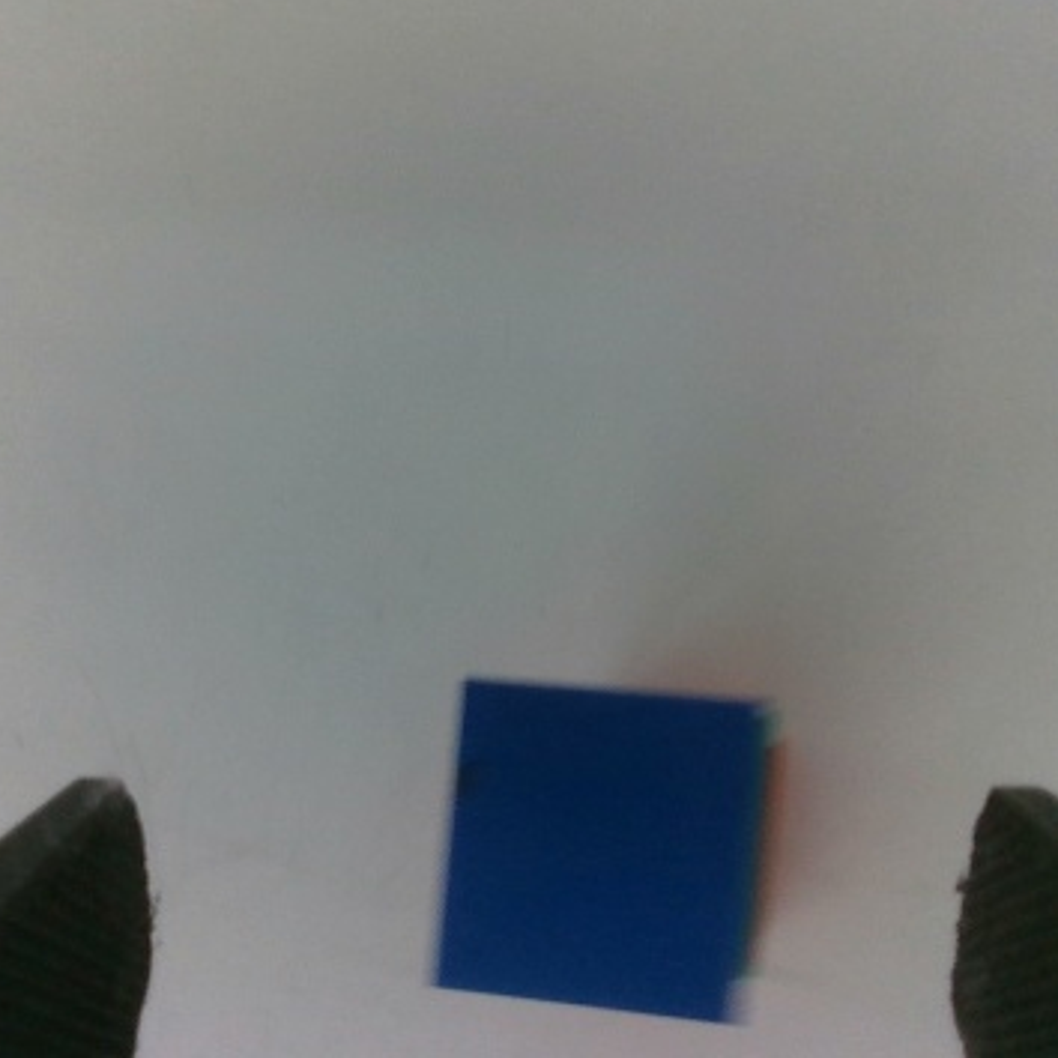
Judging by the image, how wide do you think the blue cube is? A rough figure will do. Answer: I'd estimate 48mm.
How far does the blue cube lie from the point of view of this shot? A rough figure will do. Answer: Roughly 217mm from the viewpoint.
